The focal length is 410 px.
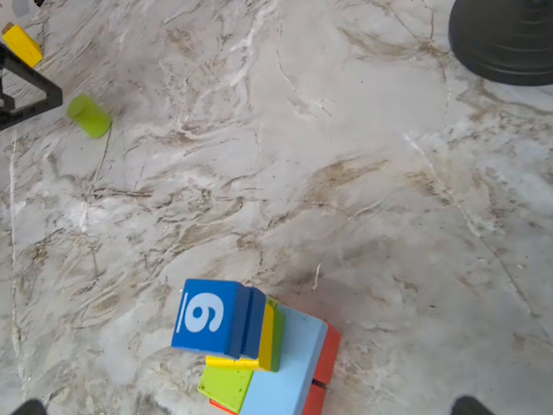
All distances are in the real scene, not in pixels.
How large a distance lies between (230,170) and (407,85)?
0.516 feet

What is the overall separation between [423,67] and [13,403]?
0.424 metres

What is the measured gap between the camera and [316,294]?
282 mm

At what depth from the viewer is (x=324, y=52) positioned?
37.1 centimetres

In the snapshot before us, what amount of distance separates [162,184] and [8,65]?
0.152 m

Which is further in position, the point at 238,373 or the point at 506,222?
the point at 506,222

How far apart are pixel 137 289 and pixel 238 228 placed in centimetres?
9.9

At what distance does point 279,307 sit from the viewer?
240 mm

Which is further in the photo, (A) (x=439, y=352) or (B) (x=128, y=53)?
(B) (x=128, y=53)

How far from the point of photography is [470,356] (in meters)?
0.237

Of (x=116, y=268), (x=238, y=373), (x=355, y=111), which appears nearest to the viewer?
(x=238, y=373)

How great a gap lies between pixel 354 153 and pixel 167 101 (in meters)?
0.219

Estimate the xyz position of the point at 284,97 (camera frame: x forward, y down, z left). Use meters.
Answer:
(0.366, -0.093, -0.006)

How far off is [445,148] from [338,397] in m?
0.170

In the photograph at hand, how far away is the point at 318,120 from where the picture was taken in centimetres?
34.1

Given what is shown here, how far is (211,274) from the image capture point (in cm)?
31.8

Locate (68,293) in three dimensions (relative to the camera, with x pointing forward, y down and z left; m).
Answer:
(0.364, 0.073, 0.191)

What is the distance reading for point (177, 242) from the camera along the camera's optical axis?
0.342m

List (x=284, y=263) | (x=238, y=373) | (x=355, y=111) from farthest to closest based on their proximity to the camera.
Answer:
1. (x=355, y=111)
2. (x=284, y=263)
3. (x=238, y=373)

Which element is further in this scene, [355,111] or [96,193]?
[96,193]

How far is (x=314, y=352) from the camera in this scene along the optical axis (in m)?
0.225

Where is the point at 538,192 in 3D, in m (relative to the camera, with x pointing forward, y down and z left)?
(0.259, -0.010, -0.158)

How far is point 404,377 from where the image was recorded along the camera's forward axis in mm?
244
